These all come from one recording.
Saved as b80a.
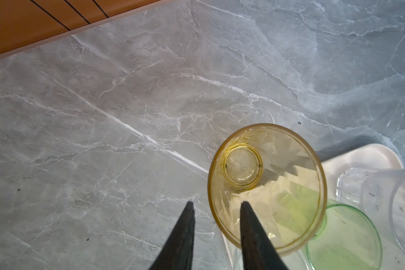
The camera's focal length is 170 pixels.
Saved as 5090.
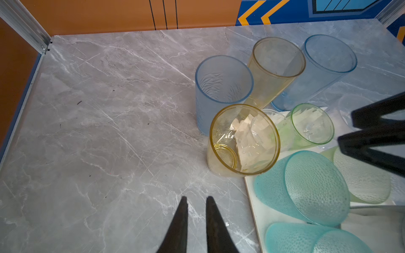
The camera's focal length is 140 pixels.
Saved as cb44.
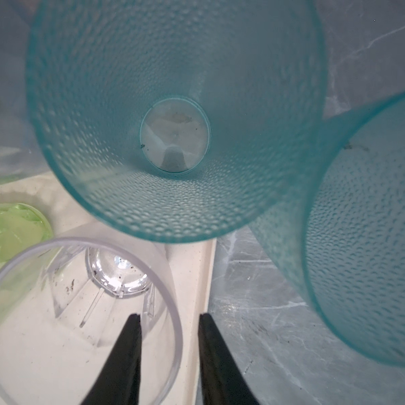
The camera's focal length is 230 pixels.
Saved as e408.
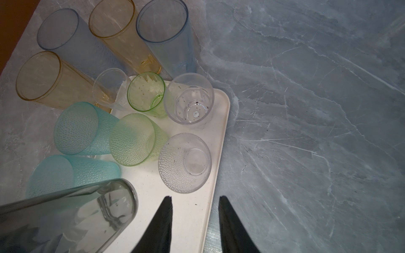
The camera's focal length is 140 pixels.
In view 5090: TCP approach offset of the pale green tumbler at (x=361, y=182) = 2.9 in
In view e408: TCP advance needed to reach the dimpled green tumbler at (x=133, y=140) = 4.8 in
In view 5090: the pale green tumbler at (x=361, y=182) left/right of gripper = right
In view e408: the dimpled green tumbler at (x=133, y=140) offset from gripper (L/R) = 3.7 in left
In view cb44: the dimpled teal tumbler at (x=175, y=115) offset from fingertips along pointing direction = 4.6 in
